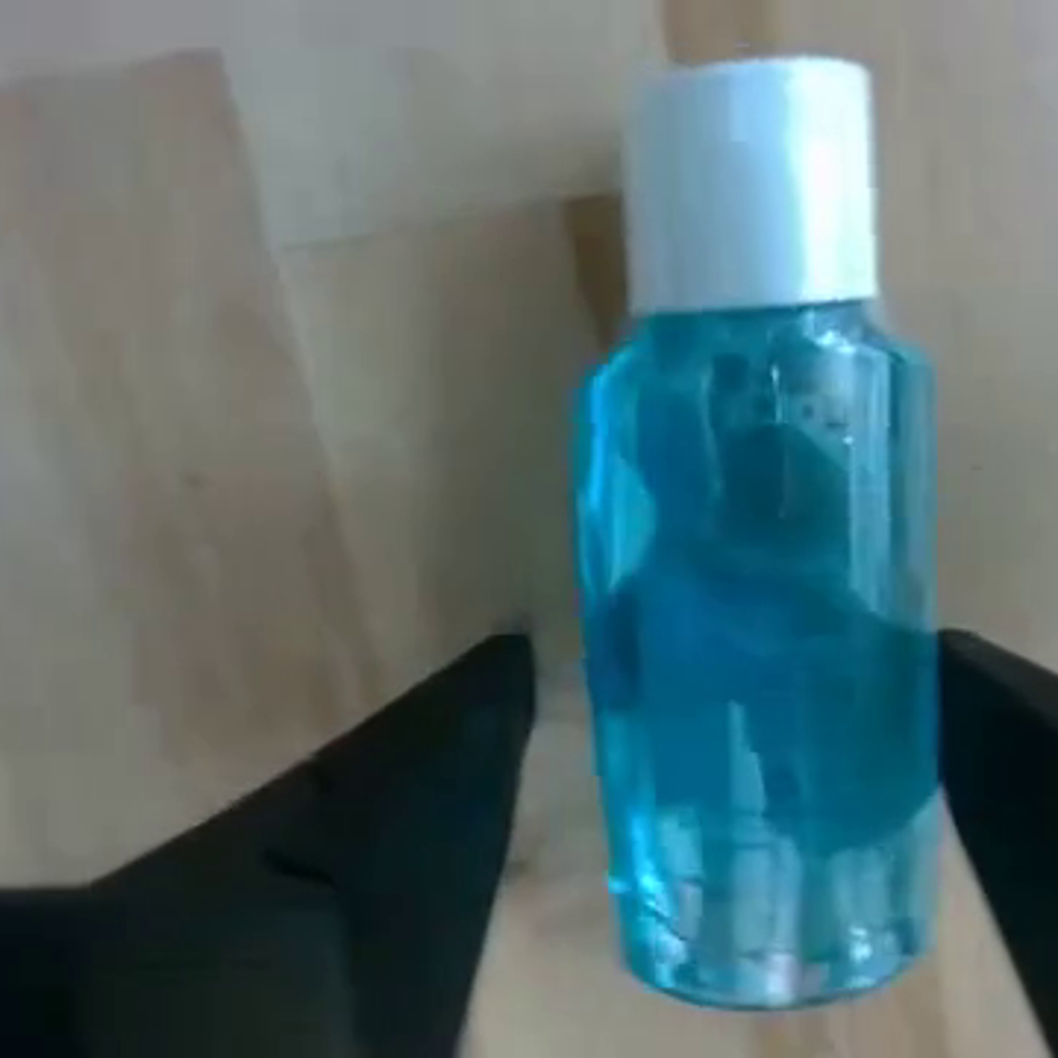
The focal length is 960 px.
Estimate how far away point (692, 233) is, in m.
0.072
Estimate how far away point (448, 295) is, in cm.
8.6
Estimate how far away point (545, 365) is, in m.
0.088
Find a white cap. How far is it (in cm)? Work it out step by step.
Location: (750, 186)
Endpoints: (743, 63), (756, 307)
Span in the image = sqrt((756 - 743)^2 + (307 - 63)^2) = 244 px
Real span ≈ 1.7 cm
Distance from the camera = focal length * real span / span in the image = 960 * 1.7 / 244 = 6.7 cm
